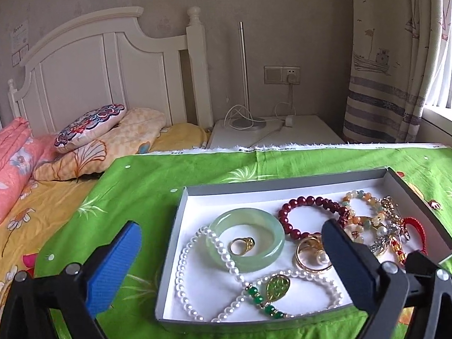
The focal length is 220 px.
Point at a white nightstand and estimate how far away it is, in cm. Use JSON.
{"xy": [308, 130], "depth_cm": 86.2}
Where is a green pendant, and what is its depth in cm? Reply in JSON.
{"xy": [278, 285], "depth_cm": 16.4}
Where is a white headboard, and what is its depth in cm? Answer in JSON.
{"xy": [97, 60], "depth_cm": 89.6}
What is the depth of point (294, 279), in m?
0.172
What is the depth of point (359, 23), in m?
0.611
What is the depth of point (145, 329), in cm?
13.3
